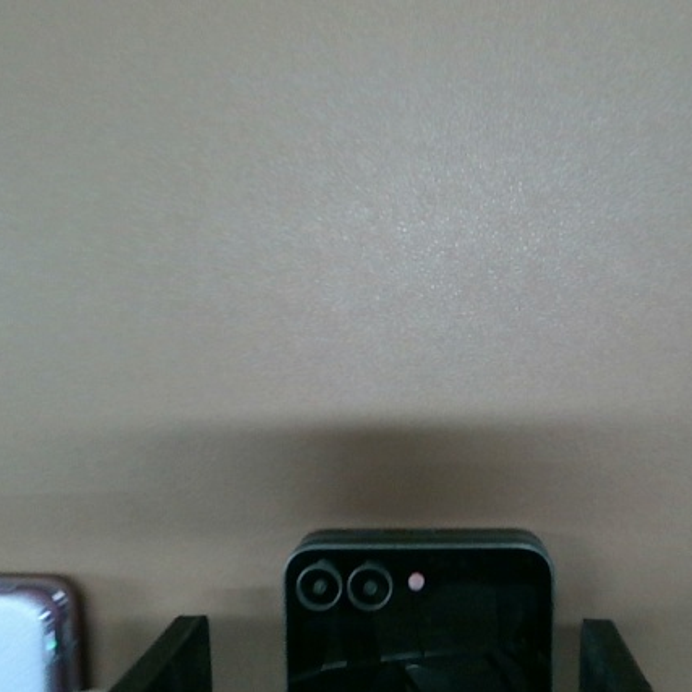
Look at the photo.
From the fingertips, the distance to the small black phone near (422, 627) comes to 7 mm.
